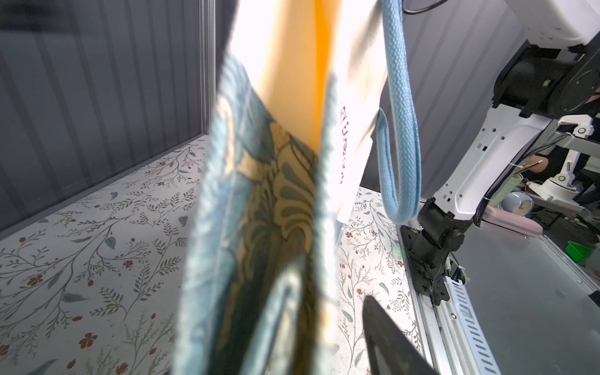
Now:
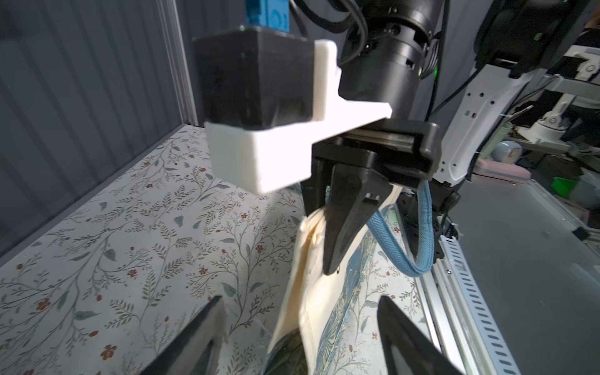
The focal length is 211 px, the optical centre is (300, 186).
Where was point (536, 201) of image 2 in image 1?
[549, 257]
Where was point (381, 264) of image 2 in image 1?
[382, 296]
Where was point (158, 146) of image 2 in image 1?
[176, 150]
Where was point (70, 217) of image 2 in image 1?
[80, 201]
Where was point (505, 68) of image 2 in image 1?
[517, 108]
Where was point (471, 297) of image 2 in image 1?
[477, 347]
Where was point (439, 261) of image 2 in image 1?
[443, 302]
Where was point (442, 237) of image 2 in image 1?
[447, 278]
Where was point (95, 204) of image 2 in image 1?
[107, 193]
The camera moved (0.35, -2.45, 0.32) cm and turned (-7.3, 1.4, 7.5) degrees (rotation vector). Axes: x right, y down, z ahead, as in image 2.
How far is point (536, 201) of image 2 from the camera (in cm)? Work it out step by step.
In image 1: (549, 257)
Lens distortion: small
Without the rotation = (549, 257) rotated by (7.3, -1.4, -7.5) degrees = (536, 196)
Disparity in y = 196 - 201 = -5 px, too small to triangulate
Estimated depth: about 68.0 cm
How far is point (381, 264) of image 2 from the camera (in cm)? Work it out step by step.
In image 1: (382, 296)
Lens distortion: small, but non-square pixels can throw off triangulation
Estimated depth: about 43.6 cm
